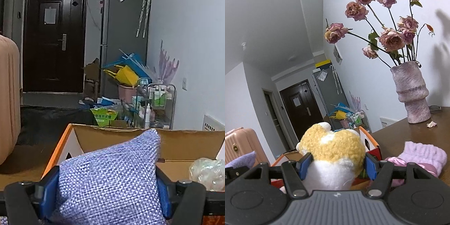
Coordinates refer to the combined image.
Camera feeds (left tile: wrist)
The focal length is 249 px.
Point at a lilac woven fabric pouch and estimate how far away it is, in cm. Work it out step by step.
Position in the image: (111, 188)
Edge pixels: (58, 191), (157, 184)
Size in the image = √((157 - 58)² + (191 - 184)²) = 99 px
Real size ≈ 5.0 cm
Depth = focal length × real size / size in the image = 249 × 5.0 / 99 = 12.6 cm
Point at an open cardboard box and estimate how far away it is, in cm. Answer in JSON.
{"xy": [191, 144], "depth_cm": 48.2}
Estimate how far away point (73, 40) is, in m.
4.557
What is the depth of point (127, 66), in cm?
264.4
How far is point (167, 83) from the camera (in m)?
2.210
